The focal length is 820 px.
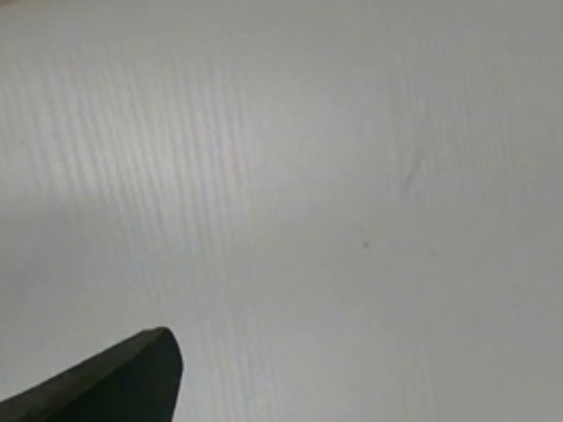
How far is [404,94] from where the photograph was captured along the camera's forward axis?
0.379 m

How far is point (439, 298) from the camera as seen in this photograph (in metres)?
0.400

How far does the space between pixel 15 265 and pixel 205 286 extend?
0.073 metres

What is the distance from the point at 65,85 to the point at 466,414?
247mm

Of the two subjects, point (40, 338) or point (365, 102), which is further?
point (365, 102)

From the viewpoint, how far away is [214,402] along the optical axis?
1.173ft

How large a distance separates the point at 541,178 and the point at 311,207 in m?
0.132

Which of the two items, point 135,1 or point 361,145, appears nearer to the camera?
point 135,1

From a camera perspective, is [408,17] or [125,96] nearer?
[125,96]

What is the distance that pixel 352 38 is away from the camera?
366mm

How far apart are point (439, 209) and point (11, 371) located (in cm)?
19.8

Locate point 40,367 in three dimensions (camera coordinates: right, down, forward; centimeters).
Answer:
(-9.3, 6.0, 32.9)

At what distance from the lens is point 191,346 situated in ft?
1.152

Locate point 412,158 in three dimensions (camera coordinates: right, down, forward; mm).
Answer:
(59, -25, 384)

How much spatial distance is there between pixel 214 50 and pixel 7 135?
0.276ft

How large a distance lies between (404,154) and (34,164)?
0.158 m

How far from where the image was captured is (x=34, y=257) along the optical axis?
1.062 feet

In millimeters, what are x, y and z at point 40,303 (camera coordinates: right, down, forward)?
(-92, 35, 326)

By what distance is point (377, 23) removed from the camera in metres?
0.370

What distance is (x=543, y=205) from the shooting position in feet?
1.378

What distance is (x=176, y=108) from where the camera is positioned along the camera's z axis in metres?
0.339
